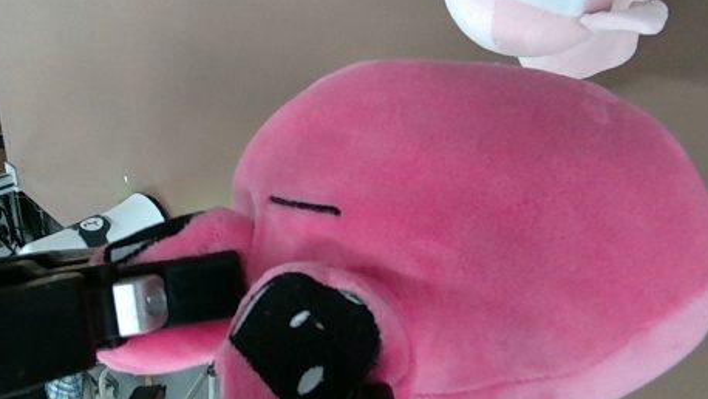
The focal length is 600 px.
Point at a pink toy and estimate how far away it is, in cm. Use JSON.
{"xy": [484, 238], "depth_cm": 16.2}
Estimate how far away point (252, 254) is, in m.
0.186
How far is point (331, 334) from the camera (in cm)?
15.4
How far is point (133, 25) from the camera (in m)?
0.946
